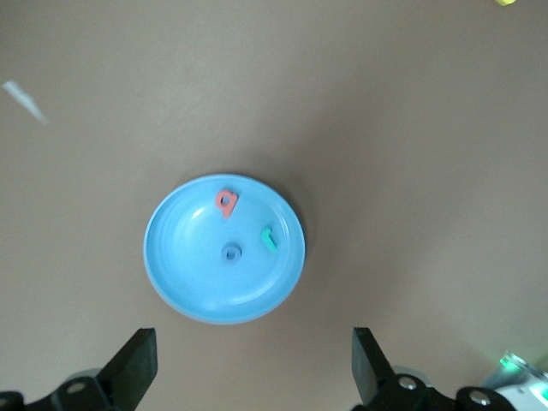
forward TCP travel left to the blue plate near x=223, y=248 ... 10 inches
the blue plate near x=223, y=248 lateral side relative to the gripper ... Left
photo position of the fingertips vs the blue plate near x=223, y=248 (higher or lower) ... Lower
